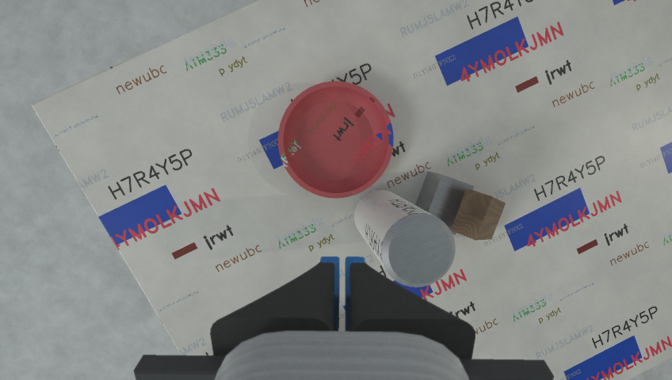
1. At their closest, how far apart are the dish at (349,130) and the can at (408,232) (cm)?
About 0.8 centimetres.
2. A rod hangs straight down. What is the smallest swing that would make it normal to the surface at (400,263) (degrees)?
About 0°.
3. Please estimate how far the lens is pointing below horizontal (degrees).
About 80°.
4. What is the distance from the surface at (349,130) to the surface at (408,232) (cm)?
About 15.1 centimetres.
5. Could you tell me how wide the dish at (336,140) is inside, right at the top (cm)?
About 9.9 centimetres.
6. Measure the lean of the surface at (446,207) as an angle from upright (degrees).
About 90°.
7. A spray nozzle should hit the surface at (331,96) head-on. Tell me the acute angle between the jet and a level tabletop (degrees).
About 44°.
